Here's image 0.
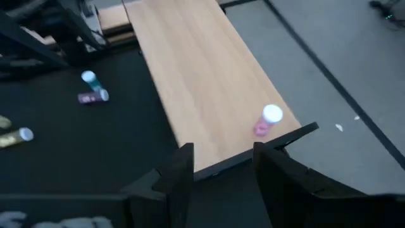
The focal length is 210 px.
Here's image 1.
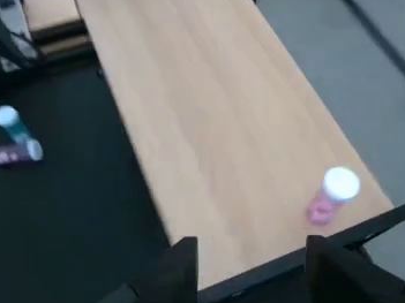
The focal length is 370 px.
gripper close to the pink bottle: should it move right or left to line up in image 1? Right
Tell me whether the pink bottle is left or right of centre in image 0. Right
